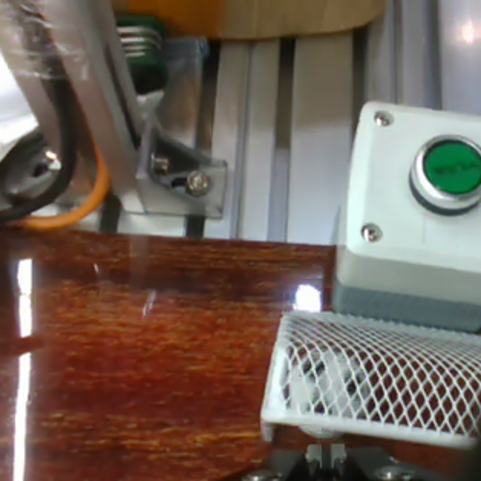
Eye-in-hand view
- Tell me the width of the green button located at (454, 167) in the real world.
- Around 2 centimetres.
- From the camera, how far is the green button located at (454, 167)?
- Around 26 centimetres.
